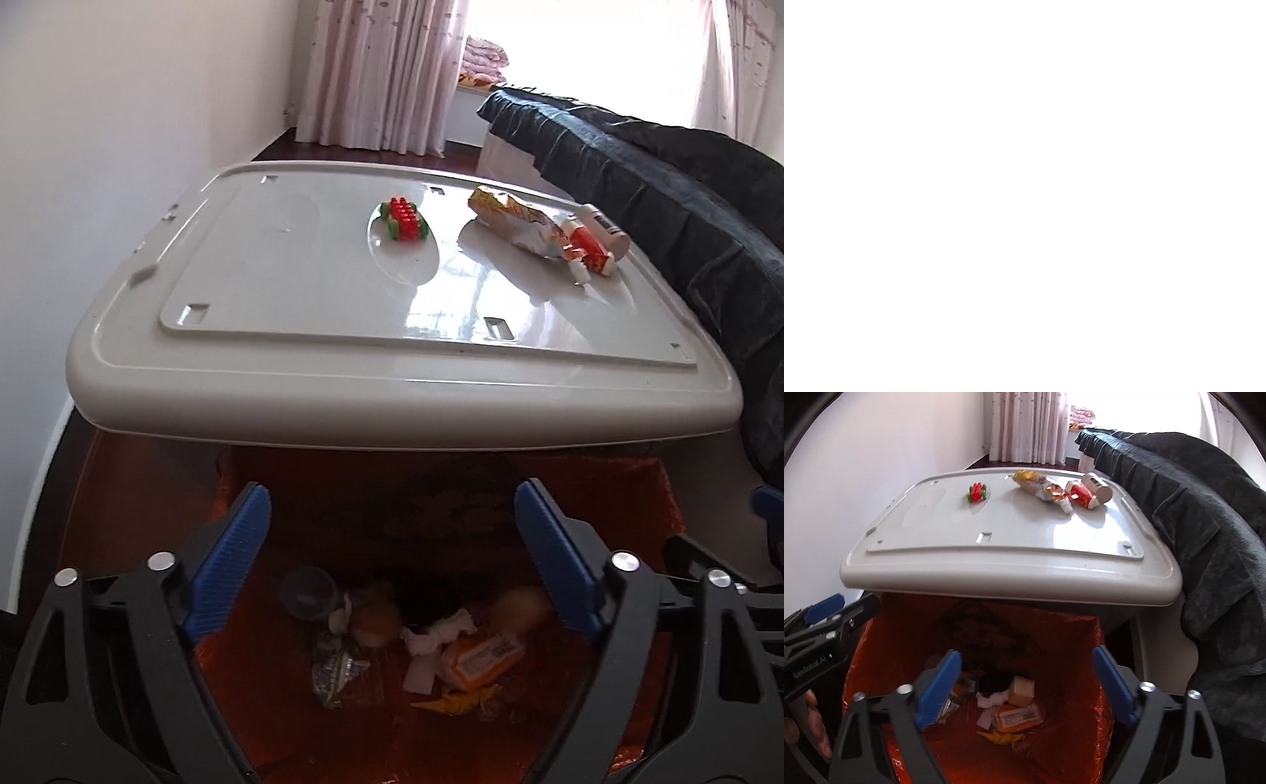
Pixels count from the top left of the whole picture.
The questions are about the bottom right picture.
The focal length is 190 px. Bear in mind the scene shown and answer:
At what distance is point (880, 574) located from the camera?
0.208 meters

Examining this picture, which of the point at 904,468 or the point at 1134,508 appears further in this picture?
the point at 904,468

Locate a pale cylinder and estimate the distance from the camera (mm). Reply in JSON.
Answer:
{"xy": [1097, 487], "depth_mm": 308}

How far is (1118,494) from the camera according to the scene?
0.388m

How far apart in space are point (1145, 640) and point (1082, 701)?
256 mm

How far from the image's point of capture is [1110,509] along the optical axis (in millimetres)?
329

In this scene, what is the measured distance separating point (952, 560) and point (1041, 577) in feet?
0.399

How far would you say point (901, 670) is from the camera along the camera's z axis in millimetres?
293

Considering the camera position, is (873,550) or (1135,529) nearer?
(873,550)

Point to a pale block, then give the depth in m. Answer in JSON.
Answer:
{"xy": [1022, 689], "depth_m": 0.386}

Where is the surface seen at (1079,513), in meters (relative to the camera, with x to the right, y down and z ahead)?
(0.099, -0.165, 0.309)

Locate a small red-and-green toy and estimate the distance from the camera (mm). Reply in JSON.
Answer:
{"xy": [978, 493], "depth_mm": 326}

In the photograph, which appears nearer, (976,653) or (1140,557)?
(1140,557)

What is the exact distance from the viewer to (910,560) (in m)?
0.230

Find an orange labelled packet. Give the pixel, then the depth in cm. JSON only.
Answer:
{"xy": [1019, 719], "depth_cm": 37.0}

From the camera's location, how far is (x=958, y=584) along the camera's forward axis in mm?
208

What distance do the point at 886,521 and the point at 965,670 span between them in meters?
0.411

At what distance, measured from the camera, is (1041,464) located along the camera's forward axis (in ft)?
5.067

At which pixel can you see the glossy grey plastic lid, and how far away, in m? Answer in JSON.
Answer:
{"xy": [995, 561], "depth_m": 0.229}

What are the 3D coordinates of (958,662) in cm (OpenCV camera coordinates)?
(-4.1, 3.7, 10.3)

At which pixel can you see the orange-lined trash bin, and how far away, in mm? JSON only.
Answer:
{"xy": [883, 634], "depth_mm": 248}

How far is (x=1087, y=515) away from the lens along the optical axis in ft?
1.002

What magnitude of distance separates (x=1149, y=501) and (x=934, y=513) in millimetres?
472
